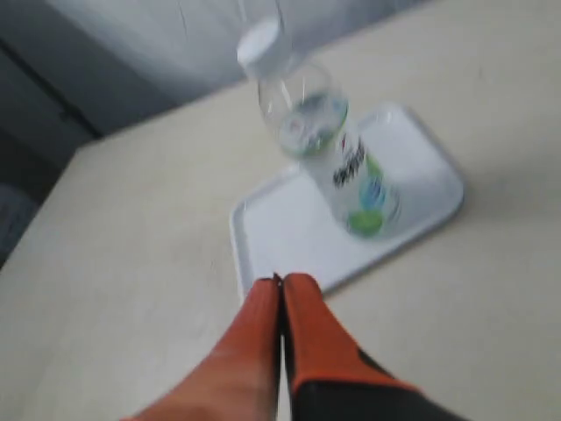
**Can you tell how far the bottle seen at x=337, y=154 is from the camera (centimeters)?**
36.5 centimeters

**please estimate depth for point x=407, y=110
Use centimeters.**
54.0 centimeters

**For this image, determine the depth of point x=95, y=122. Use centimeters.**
114.6 centimeters

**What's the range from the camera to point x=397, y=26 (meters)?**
0.663 meters

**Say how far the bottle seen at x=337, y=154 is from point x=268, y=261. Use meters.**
0.196 meters

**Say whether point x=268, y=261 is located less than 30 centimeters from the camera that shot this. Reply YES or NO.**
NO

